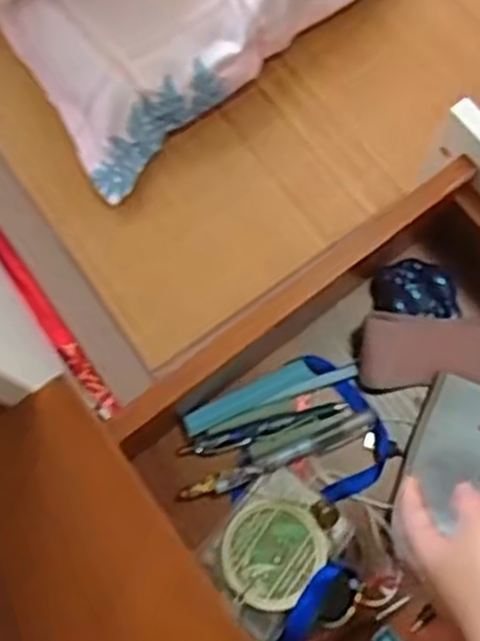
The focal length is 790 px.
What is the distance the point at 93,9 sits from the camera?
879 mm

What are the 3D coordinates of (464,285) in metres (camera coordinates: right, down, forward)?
(0.204, -0.033, 0.714)

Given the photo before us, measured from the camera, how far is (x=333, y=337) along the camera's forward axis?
0.70 meters

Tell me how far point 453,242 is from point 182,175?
1.166 feet

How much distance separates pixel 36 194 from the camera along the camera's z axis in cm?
89.4

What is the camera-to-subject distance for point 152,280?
88.1 cm

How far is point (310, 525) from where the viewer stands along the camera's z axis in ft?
2.15

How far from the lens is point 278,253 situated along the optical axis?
2.893 ft

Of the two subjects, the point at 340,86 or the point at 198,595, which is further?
the point at 340,86

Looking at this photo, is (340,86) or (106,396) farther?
(340,86)

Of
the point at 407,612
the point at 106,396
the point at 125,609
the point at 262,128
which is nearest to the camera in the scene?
the point at 125,609

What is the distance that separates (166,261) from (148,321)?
74mm

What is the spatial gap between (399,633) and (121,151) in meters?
0.56

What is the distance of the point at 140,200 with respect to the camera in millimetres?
912

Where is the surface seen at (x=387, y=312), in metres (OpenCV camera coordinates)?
(0.126, -0.009, 0.679)

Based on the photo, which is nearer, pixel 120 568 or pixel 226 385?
pixel 120 568

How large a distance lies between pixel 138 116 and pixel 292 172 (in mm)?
190

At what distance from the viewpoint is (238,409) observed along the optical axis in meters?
0.68

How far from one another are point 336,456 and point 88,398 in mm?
282

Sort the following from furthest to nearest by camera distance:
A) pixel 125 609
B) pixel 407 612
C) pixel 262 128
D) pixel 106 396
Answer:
pixel 262 128 > pixel 106 396 > pixel 407 612 > pixel 125 609

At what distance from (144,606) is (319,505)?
0.20 meters

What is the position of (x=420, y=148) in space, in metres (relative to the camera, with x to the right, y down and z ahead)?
(0.215, -0.206, 0.920)

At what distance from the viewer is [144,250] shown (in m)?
0.89
